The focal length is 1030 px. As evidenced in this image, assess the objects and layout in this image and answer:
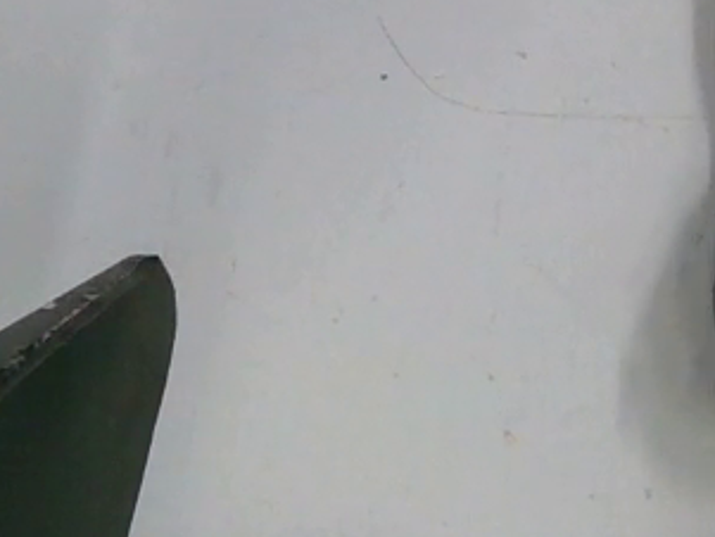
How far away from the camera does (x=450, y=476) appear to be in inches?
12.58

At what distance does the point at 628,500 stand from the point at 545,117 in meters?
0.122

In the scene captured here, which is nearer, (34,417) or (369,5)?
(34,417)

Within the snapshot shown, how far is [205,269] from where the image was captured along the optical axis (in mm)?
333

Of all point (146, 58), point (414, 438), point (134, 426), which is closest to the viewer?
point (134, 426)

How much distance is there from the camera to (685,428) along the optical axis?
1.032 feet

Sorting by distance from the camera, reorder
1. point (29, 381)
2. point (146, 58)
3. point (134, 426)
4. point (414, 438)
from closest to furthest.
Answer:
point (29, 381), point (134, 426), point (414, 438), point (146, 58)

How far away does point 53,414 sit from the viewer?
0.112 meters

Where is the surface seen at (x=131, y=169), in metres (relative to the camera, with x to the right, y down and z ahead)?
(-0.073, -0.033, 0.339)

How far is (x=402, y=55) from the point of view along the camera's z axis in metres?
0.335

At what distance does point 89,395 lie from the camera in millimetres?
122

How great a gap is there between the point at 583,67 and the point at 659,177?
44mm

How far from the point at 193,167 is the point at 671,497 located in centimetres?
18.2

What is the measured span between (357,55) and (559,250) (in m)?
0.092

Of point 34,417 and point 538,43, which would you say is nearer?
point 34,417

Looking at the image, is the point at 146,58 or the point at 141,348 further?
the point at 146,58

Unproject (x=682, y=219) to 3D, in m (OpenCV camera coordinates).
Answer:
(0.105, -0.016, 0.321)

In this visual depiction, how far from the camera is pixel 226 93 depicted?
33.9 centimetres

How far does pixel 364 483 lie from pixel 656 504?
0.089 m

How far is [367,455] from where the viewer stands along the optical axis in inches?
12.69

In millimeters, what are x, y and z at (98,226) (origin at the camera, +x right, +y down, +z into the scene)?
(-82, -14, 337)

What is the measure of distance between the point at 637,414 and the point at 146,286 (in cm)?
21.2

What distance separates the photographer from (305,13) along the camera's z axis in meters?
0.339
